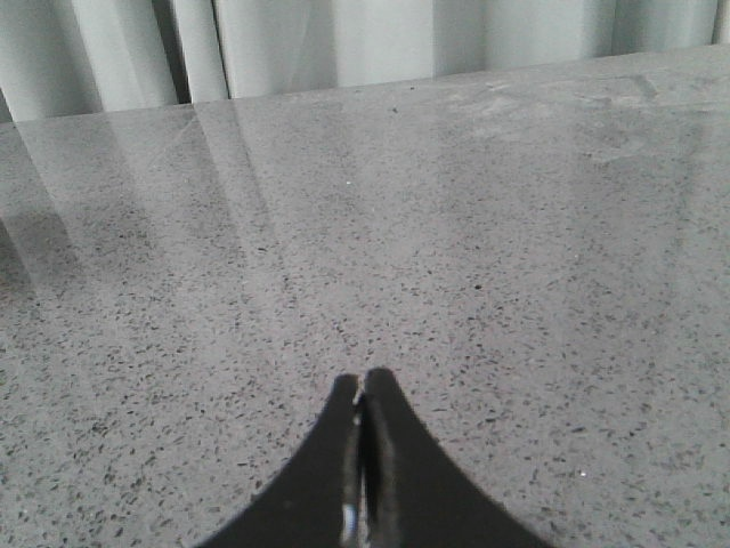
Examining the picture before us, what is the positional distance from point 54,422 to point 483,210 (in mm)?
239

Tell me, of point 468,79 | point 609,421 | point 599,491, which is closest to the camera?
point 599,491

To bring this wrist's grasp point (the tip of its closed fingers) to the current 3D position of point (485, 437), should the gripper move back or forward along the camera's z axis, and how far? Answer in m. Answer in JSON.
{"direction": "forward", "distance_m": 0.071}

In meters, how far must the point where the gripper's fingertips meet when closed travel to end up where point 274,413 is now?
0.101

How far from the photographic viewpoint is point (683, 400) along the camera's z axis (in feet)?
0.632

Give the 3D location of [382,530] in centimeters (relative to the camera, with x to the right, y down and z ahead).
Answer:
(0.3, 3.5, 7.3)

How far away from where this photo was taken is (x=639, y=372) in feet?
0.673

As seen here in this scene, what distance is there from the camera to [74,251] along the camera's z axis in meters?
0.344

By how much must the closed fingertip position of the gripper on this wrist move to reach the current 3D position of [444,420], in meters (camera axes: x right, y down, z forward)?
(0.026, 0.024, 0.080)

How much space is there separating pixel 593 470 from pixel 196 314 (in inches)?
7.19

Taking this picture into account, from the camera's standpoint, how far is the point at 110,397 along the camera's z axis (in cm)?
22.6

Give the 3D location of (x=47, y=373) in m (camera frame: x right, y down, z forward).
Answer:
(-0.135, 0.049, 0.244)

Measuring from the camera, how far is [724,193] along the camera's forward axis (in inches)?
12.41

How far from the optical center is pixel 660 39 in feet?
1.992

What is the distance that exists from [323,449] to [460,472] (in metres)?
0.020

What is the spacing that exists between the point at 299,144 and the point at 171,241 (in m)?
0.172

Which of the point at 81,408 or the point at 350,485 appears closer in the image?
the point at 350,485

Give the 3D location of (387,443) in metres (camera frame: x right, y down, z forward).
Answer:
(0.004, 0.027, 0.084)

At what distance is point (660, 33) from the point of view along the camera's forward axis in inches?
23.81

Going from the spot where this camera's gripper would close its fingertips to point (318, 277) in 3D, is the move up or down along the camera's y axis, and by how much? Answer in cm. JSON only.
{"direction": "up", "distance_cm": 2.3}

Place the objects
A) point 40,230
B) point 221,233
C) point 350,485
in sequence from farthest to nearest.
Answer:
point 40,230 > point 221,233 > point 350,485

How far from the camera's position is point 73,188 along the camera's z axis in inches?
17.34

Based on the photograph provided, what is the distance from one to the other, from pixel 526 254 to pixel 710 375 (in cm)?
10.3

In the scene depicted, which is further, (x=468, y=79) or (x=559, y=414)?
(x=468, y=79)

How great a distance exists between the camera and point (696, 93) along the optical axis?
470 mm

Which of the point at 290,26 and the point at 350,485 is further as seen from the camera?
the point at 290,26

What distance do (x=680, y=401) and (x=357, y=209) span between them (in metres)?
0.210
